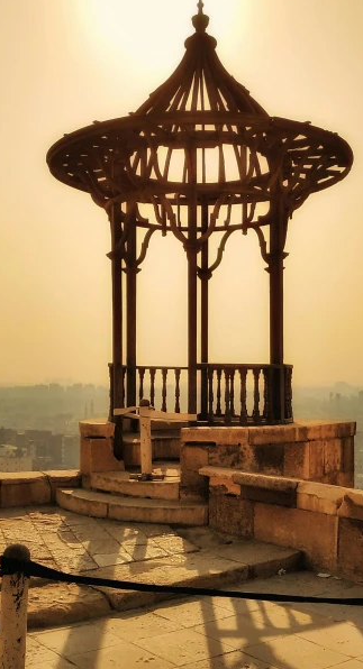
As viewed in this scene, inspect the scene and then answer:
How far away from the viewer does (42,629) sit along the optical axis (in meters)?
4.90

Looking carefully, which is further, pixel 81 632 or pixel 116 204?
pixel 116 204

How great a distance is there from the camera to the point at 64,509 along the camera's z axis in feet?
29.1

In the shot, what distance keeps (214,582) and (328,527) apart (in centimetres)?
118

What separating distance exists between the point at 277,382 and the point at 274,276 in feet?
5.86

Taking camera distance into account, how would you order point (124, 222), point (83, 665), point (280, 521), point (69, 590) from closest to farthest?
point (83, 665) → point (69, 590) → point (280, 521) → point (124, 222)

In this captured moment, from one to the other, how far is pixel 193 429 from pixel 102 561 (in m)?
2.33

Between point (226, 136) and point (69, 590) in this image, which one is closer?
point (69, 590)

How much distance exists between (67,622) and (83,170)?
295 inches

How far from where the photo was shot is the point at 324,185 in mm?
11577

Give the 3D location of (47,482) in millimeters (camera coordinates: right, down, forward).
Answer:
(-1767, 1956, 9251)

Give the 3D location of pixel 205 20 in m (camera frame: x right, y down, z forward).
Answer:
(0.37, -4.88, 10.96)

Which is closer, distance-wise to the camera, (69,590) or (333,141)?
(69,590)

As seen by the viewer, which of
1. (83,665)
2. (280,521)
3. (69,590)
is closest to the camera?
(83,665)

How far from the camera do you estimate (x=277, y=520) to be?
6.88 metres

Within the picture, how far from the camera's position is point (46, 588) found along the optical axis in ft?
18.2

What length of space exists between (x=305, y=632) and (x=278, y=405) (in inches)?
231

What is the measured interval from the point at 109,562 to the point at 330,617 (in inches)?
85.7

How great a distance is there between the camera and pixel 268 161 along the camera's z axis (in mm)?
10451

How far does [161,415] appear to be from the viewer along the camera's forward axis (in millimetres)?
9028

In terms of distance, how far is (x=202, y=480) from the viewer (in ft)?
27.0

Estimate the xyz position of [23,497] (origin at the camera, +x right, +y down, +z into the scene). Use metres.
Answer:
(-2.04, 2.11, 9.00)

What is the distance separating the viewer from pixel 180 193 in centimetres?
1274
